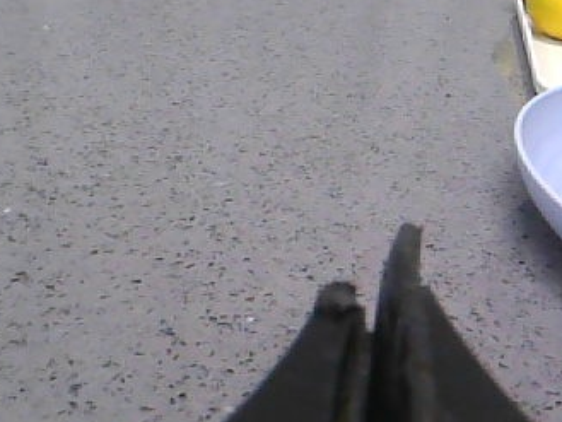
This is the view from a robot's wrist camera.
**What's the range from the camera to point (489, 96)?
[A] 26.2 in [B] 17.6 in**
B

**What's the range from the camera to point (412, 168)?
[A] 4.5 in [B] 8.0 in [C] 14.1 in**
C

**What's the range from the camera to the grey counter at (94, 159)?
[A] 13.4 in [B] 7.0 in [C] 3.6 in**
A

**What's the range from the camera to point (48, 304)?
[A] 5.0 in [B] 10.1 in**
B

